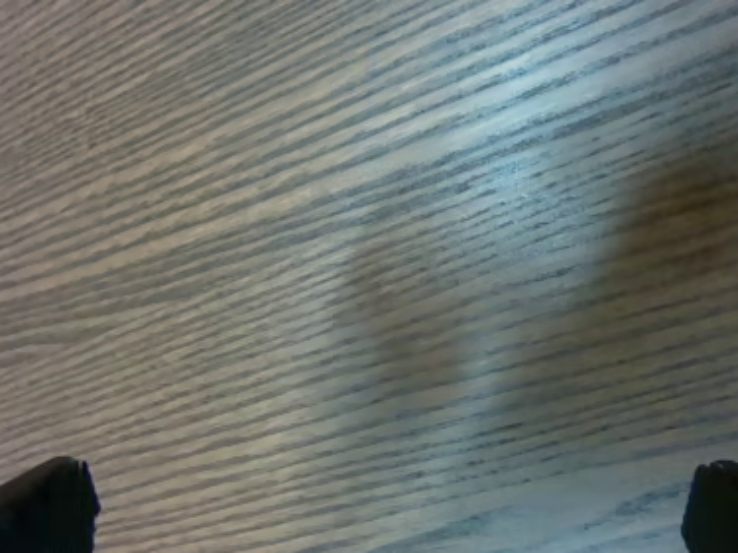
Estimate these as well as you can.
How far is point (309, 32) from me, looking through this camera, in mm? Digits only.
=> 160
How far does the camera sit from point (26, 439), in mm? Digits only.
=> 218
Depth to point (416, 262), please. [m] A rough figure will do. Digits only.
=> 0.16
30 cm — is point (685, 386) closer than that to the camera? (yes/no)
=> Yes.
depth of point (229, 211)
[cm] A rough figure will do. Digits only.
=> 18
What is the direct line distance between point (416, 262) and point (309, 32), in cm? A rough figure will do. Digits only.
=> 6
